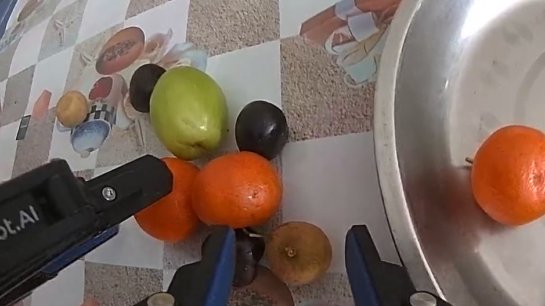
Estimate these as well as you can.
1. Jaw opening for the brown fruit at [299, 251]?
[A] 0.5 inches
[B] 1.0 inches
B
